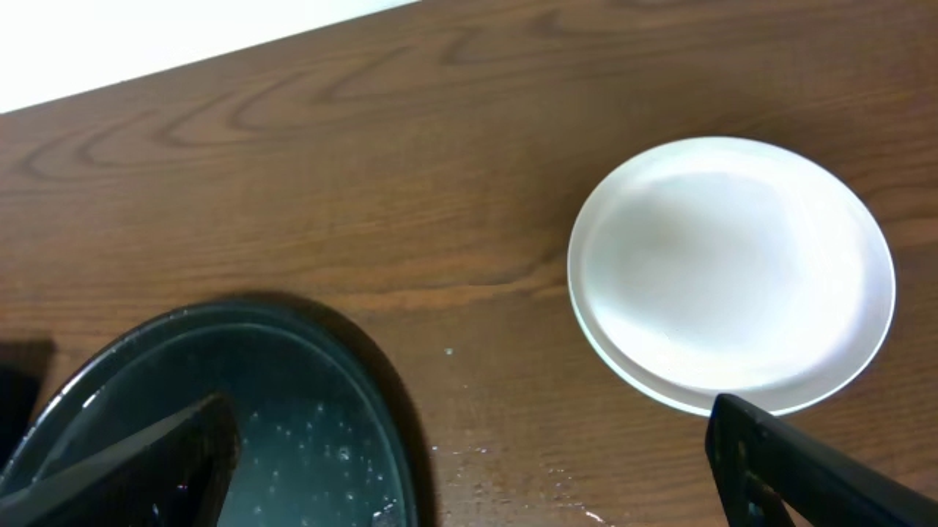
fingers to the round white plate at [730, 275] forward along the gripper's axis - 8.4 inches
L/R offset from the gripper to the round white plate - right: 7.0 inches
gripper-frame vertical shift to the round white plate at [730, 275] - down: 2.7 inches
